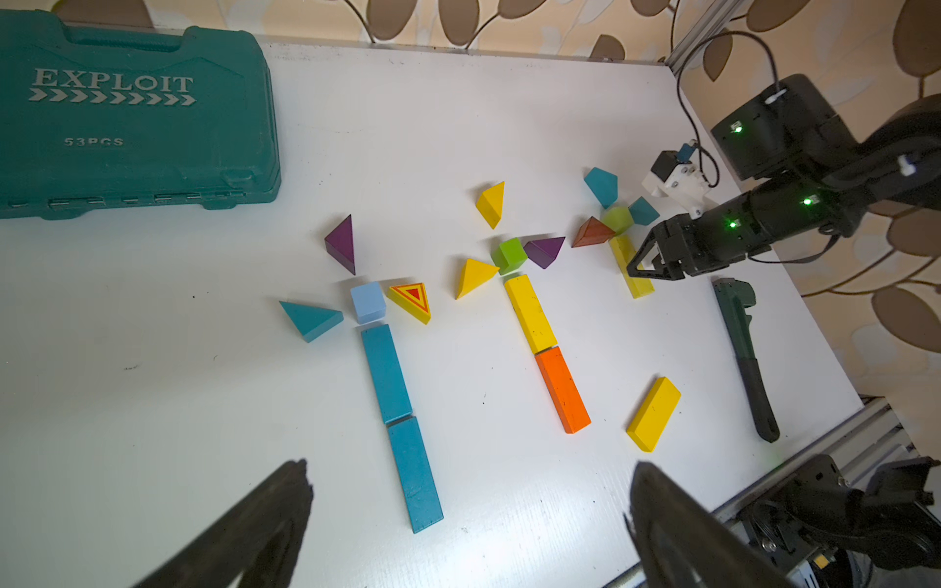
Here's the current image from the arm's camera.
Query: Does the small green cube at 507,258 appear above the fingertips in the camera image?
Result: Yes.
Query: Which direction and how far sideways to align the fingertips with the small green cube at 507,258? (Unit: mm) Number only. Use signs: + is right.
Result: 47
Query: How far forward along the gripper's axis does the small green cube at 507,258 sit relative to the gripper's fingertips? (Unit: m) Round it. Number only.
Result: 0.31
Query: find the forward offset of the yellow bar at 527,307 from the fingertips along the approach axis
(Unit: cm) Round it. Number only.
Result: 29
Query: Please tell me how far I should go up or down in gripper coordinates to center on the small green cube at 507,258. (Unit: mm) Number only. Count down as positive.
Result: 57
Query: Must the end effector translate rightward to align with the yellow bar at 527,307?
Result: Yes.
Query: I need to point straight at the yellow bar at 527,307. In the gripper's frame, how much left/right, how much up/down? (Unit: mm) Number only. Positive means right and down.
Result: 71, 109
